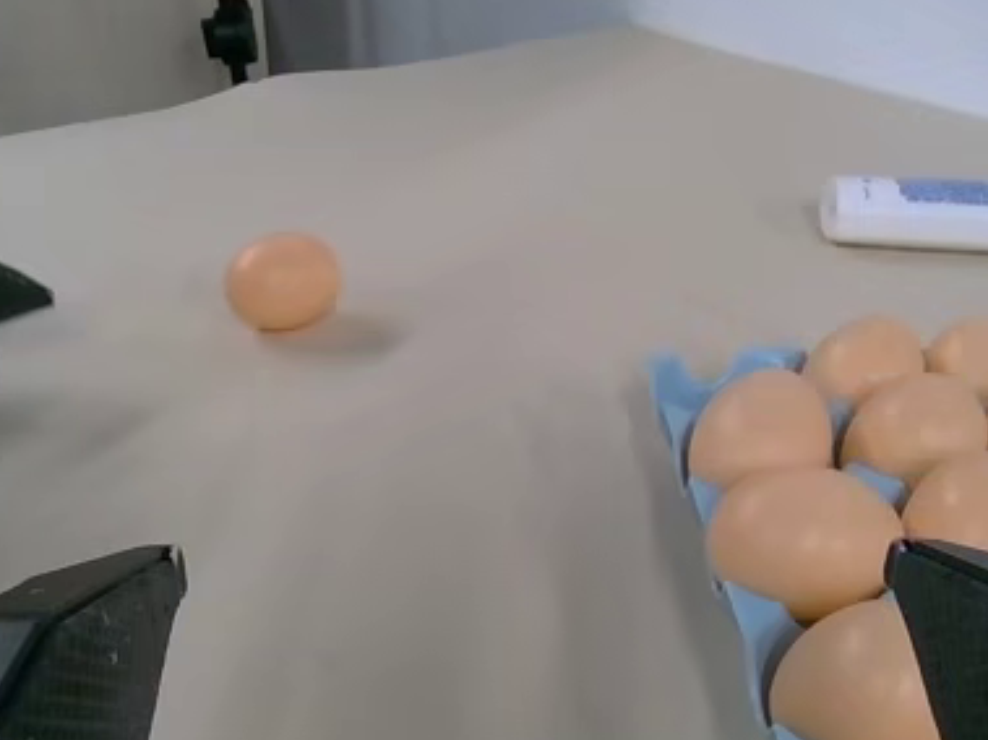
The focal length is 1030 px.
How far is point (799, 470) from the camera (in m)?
0.279
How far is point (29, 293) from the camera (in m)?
0.406
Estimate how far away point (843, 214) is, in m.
0.524
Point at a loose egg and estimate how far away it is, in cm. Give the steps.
Pixel: (288, 280)
Edges: (225, 284), (340, 284)
Size in pixels = 340 − 225 = 115 px
True size ≈ 4.8 cm
Distance from the camera = focal length × true size ÷ size in pixels = 1030 × 4.8 ÷ 115 = 43.0 cm
